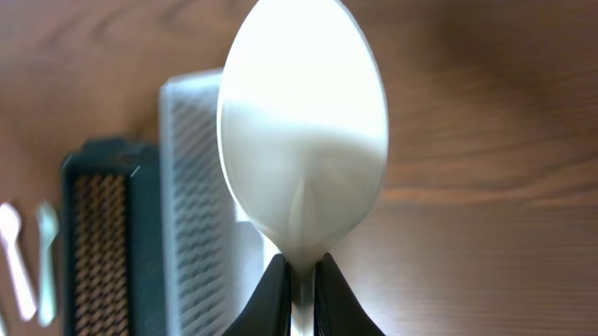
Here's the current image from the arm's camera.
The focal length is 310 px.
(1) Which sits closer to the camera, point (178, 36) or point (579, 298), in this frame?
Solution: point (579, 298)
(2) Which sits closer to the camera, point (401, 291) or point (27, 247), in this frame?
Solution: point (401, 291)
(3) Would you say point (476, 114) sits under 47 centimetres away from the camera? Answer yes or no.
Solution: yes
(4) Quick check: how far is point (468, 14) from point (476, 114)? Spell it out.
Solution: ten centimetres
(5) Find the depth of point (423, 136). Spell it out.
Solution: thirty centimetres
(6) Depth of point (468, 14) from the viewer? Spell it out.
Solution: thirty centimetres
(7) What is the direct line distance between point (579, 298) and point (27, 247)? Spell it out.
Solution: sixty-five centimetres
